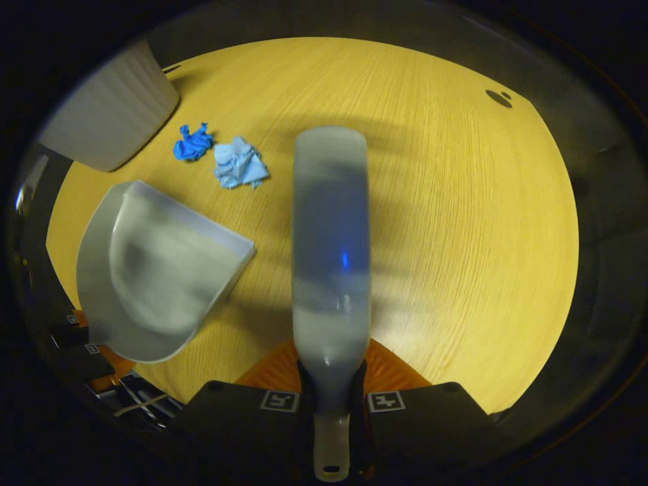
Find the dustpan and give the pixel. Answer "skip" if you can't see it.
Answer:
(155,271)
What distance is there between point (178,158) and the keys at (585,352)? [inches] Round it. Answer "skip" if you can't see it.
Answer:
skip
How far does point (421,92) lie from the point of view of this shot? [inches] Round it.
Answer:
Approx. 8 inches.
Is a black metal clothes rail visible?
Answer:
No.
